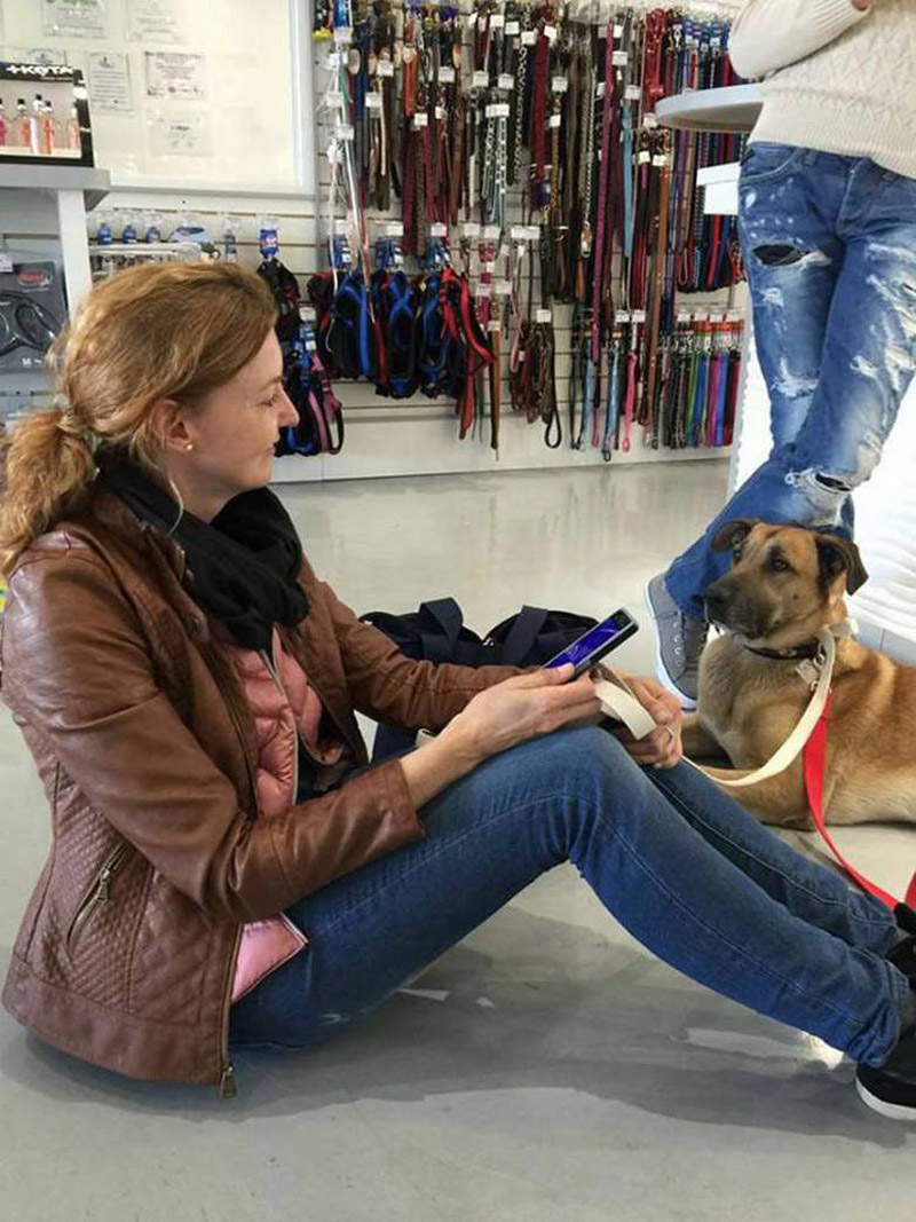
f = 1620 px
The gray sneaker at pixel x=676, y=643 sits 8.8 feet from the camera.
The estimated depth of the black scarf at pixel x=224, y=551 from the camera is 5.3 feet.
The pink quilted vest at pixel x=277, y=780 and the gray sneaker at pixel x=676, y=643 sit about 3.8 feet from each other.
